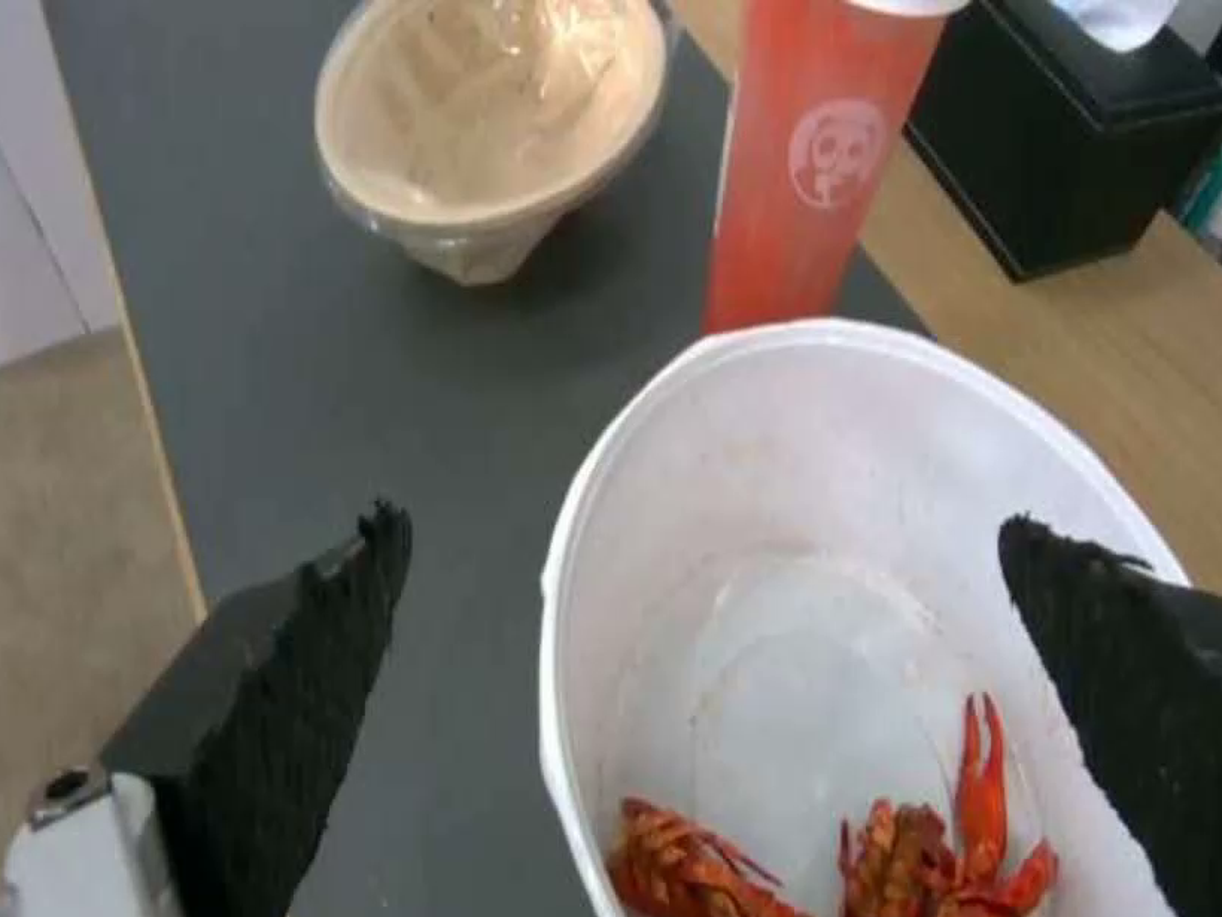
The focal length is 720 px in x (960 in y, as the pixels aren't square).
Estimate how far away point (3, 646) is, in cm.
101.4
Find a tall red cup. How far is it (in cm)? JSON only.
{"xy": [832, 69], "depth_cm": 25.5}
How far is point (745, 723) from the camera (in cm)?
30.9
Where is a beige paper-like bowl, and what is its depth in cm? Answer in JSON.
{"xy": [470, 117], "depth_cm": 41.9}
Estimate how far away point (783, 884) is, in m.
0.28
